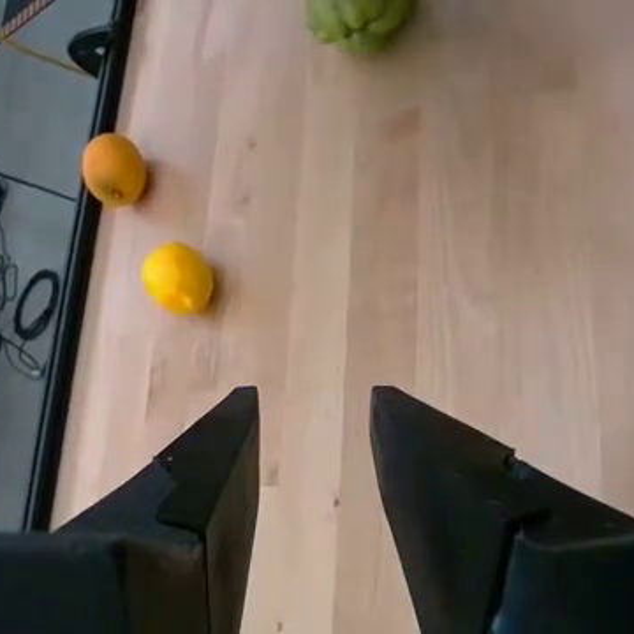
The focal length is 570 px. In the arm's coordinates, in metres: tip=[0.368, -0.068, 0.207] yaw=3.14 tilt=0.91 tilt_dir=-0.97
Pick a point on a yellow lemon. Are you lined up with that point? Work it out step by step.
Yellow lemon: at (176, 272)
Where the gripper would land if lowered straight down: (550, 490)
Offset right in the picture ≈ -0.222 m
Offset up in the picture ≈ 0.166 m
Picture right, in the arm's axes = (cos(yaw), sin(yaw)) = (cos(3.14), sin(3.14)) = (-1.000, 0.002)
Picture up, in the arm's axes = (-sin(yaw), cos(yaw)) = (-0.002, -1.000)
Move = offset right · picture right + offset up · picture up = -0.222 · (-1.000, 0.002) + 0.166 · (-0.002, -1.000) = (0.222, -0.166) m
New position = tip + move = (0.368, -0.068) + (0.222, -0.166) = (0.590, -0.234) m
Distance to move = √(0.222² + (-0.166)²) = 0.277 m
Lined up (within 0.02 m)? 0.277 ≥ 0.02, so no
